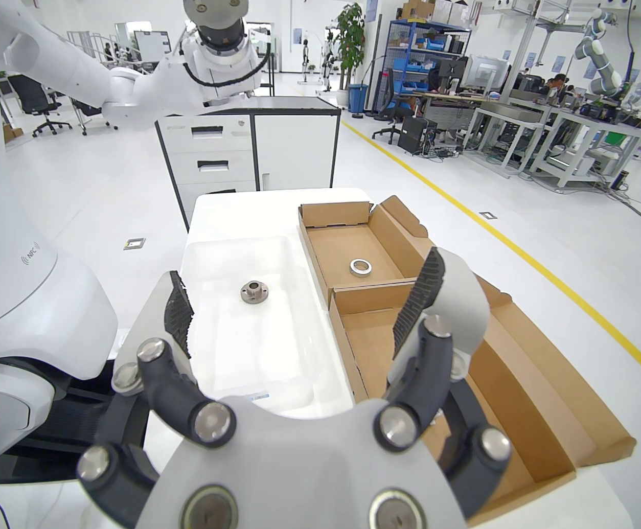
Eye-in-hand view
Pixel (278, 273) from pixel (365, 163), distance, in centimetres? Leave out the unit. 297.4
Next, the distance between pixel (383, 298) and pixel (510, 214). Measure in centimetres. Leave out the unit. 261.2
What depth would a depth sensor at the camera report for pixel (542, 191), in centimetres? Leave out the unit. 287.6
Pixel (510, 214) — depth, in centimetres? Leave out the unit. 237.7
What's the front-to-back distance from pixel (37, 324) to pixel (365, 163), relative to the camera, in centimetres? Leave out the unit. 285.1
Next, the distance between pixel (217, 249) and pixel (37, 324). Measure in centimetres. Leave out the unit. 28.2
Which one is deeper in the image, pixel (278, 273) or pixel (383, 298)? pixel (278, 273)
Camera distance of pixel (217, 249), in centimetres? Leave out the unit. 49.6
